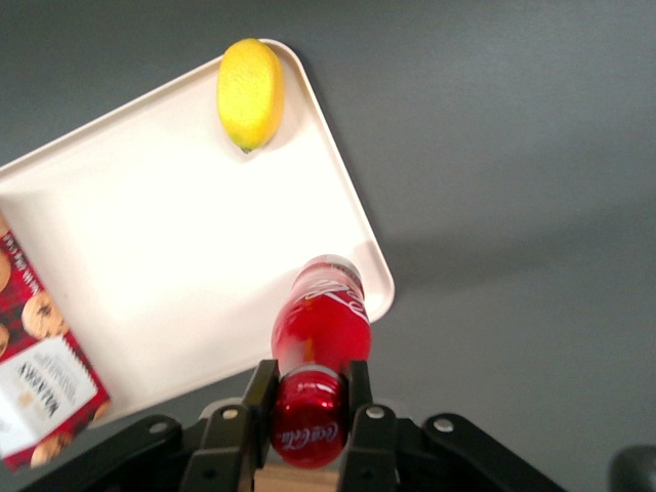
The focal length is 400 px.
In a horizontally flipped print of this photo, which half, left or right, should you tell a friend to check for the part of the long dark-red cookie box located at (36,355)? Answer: right
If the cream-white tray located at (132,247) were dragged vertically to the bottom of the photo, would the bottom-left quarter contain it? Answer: yes
